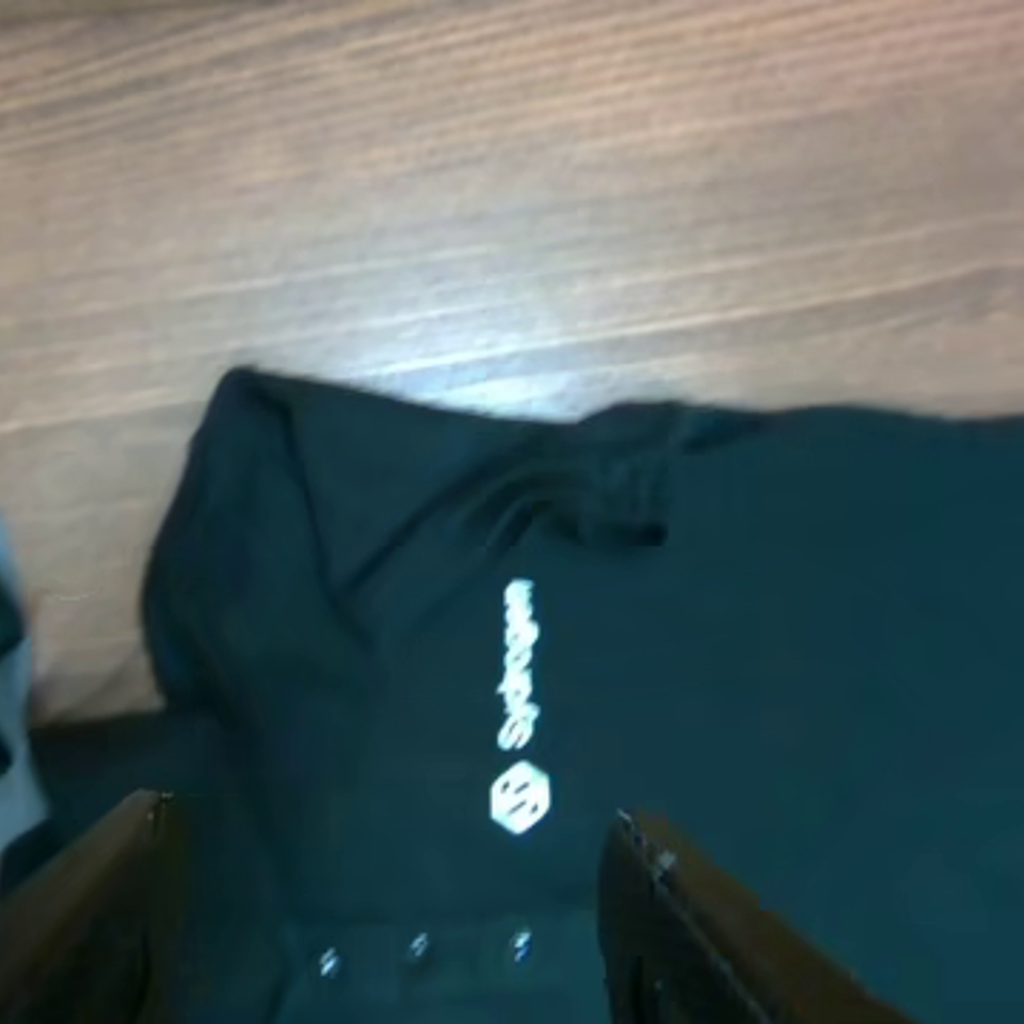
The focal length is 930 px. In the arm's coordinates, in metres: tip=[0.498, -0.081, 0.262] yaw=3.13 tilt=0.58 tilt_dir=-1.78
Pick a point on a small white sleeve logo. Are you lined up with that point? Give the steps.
Small white sleeve logo: pixel (519, 792)
Spot straight below the gripper: (308, 676)
Offset right in the picture: about 0.084 m
Offset up in the picture: about -0.045 m
Picture right, in the arm's axes = (cos(yaw), sin(yaw)) = (cos(3.13), sin(3.13)) = (-1.000, 0.012)
Picture up, in the arm's axes = (-sin(yaw), cos(yaw)) = (-0.012, -1.000)
Move = offset right * picture right + offset up * picture up = 0.084 * (-1.000, 0.012) + (-0.045) * (-0.012, -1.000) = (-0.083, 0.046) m
Target = tip + move = (0.498, -0.081) + (-0.083, 0.046) = (0.415, -0.035) m
Distance to move = sqrt((-0.083)^2 + 0.046^2) = 0.095 m
Lined up (within 0.02 m)? 0.095 >= 0.02, so no
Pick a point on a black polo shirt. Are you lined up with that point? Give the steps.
Black polo shirt: pixel (897, 641)
Spot straight below the gripper: (308, 676)
Offset right in the picture: about 0.247 m
Offset up in the picture: about 0.015 m
Picture right, in the arm's axes = (cos(yaw), sin(yaw)) = (cos(3.13), sin(3.13)) = (-1.000, 0.012)
Picture up, in the arm's axes = (-sin(yaw), cos(yaw)) = (-0.012, -1.000)
Move = offset right * picture right + offset up * picture up = 0.247 * (-1.000, 0.012) + 0.015 * (-0.012, -1.000) = (-0.247, -0.012) m
Target = tip + move = (0.498, -0.081) + (-0.247, -0.012) = (0.251, -0.093) m
Distance to move = sqrt((-0.247)^2 + (-0.012)^2) = 0.247 m
Lined up (within 0.02 m)? 0.247 >= 0.02, so no
